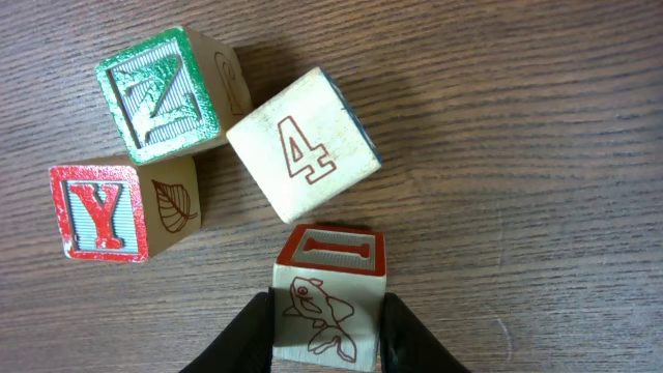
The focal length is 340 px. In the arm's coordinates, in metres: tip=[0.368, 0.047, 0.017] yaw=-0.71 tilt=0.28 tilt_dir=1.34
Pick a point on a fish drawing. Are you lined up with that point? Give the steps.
Fish drawing: pixel (316, 306)
Going straight down, the gripper lands at: (327, 309)
Gap right in the picture ≈ -0.003 m
Gap up in the picture ≈ 0.003 m
Picture right, in the arm's axes = (cos(yaw), sin(yaw)) = (cos(-0.71), sin(-0.71)) = (0.758, -0.652)
Picture up, in the arm's axes = (-sin(yaw), cos(yaw)) = (0.652, 0.758)
Move = gap right × picture right + gap up × picture up = -0.003 × (0.758, -0.652) + 0.003 × (0.652, 0.758) = (0.000, 0.004) m
New position = tip + move = (0.368, 0.047) + (0.000, 0.004) = (0.368, 0.051) m
Distance to move = √(0.000² + 0.004²) = 0.004 m
Lined up (within 0.02 m)? 0.004 < 0.02, so yes
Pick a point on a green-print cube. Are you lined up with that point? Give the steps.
Green-print cube: pixel (171, 81)
Going straight down, the gripper lands at: (327, 309)
Gap right in the picture ≈ -0.041 m
Gap up in the picture ≈ 0.062 m
Picture right, in the arm's axes = (cos(yaw), sin(yaw)) = (cos(-0.71), sin(-0.71)) = (0.758, -0.652)
Picture up, in the arm's axes = (-sin(yaw), cos(yaw)) = (0.652, 0.758)
Move = gap right × picture right + gap up × picture up = -0.041 × (0.758, -0.652) + 0.062 × (0.652, 0.758) = (0.009, 0.074) m
New position = tip + move = (0.368, 0.047) + (0.009, 0.074) = (0.377, 0.121) m
Distance to move = √(0.009² + 0.074²) = 0.075 m
Lined up (within 0.02 m)? 0.075 ≥ 0.02, so no
